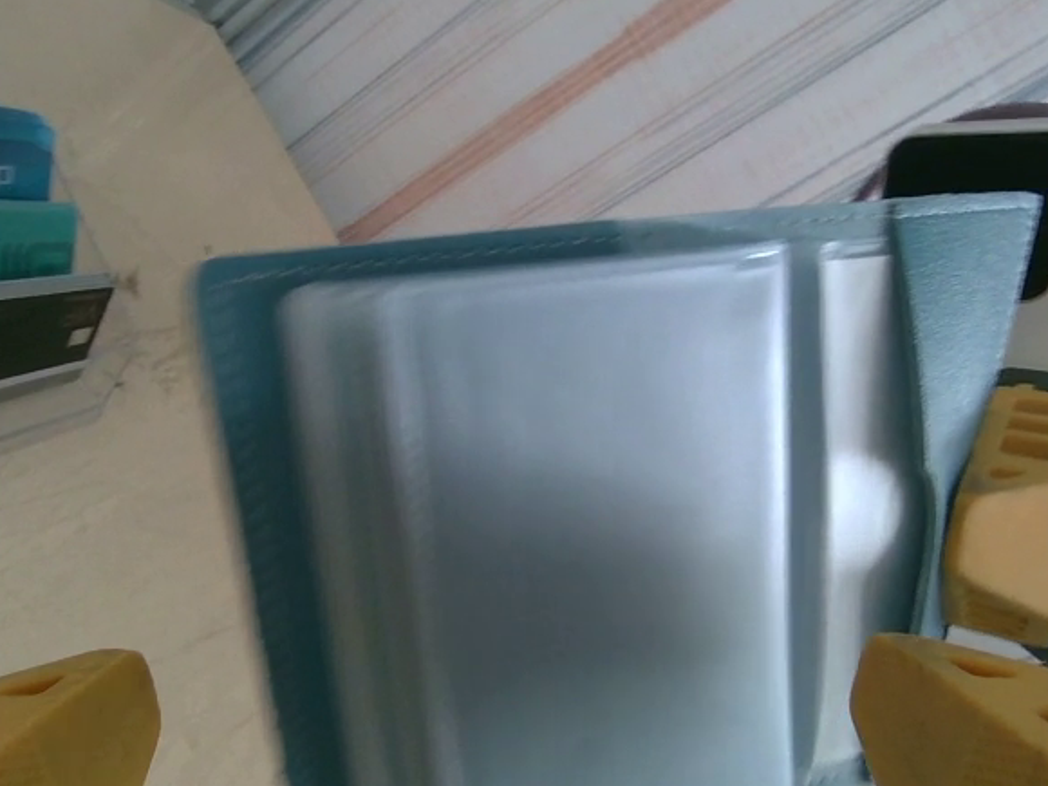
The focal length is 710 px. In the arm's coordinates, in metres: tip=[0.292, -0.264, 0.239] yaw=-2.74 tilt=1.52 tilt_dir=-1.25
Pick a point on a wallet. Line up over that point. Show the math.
Wallet: at (591, 492)
Going straight down, the gripper lands at: (495, 671)
Error right in the image ~ -0.011 m (measured parallel to the ground, though from here the point appears right of the landing spot)
Error up in the image ~ 0.010 m
Image right, in the arm's axes = (cos(yaw), sin(yaw)) = (cos(-2.74), sin(-2.74)) = (-0.920, -0.391)
Image up, in the arm's axes = (-sin(yaw), cos(yaw)) = (0.391, -0.920)
Move = error right * image right + error up * image up = -0.011 * (-0.920, -0.391) + 0.010 * (0.391, -0.920) = (0.014, -0.005) m
New position = tip + move = (0.292, -0.264) + (0.014, -0.005) = (0.306, -0.269) m
Length of the move = sqrt(0.014**2 + (-0.005)**2) = 0.015 m
Lined up before the move (within 0.02 m)? 0.015 < 0.02, so yes
